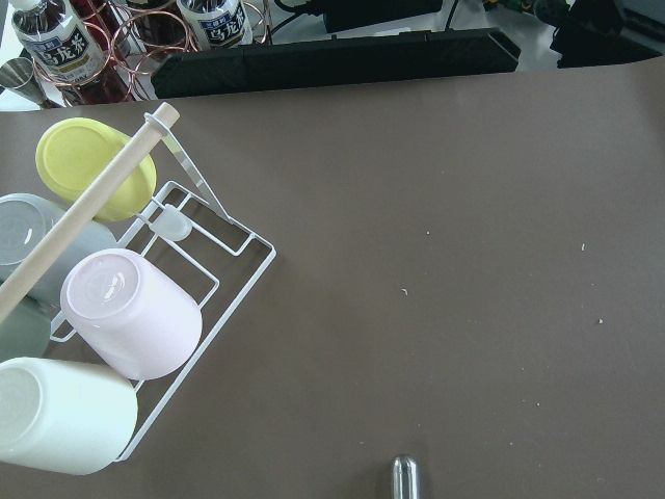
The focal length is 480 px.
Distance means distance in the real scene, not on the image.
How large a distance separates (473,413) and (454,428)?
2.1cm

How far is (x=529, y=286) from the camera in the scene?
453mm

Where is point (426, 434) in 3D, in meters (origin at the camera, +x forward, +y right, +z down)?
(0.415, 0.080, 0.156)

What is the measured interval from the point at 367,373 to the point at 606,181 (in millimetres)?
307

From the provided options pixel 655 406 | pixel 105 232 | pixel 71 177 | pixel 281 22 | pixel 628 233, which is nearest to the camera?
pixel 71 177

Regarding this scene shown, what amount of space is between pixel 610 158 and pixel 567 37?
20.3 cm

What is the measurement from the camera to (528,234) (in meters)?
0.469

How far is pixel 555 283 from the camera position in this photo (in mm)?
453

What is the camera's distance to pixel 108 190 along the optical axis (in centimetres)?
30.8

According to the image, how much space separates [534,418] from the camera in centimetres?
41.7

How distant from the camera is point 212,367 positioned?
439 millimetres

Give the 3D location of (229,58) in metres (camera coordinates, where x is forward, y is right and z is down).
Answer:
(0.490, -0.105, -0.196)

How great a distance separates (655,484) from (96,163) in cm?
50.4

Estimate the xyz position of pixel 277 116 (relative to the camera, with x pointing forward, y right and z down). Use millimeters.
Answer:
(520, -59, -146)

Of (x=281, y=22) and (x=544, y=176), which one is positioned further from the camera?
(x=281, y=22)

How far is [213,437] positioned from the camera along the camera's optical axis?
420 mm

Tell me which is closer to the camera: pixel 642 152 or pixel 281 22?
pixel 642 152

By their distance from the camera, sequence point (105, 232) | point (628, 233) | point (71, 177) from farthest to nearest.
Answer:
point (628, 233), point (105, 232), point (71, 177)

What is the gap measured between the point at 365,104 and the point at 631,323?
337 millimetres

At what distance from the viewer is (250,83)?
0.522m

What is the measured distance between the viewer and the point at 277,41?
0.656m

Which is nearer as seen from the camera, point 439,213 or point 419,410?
point 419,410

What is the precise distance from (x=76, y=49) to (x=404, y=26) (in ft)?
1.378
